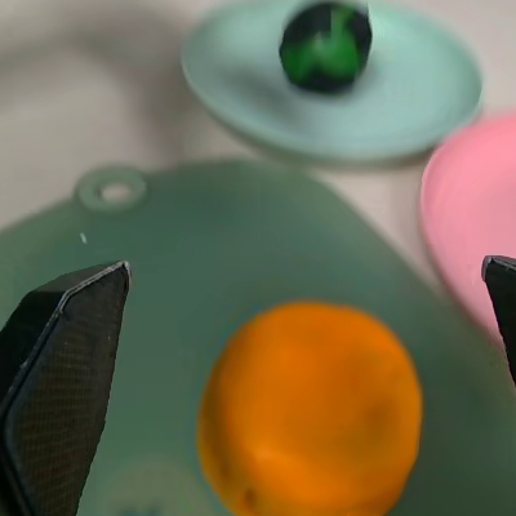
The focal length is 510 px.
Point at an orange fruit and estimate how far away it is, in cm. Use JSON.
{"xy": [311, 457], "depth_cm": 13.6}
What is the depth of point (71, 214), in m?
0.259
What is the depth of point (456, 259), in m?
0.250
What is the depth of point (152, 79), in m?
0.346
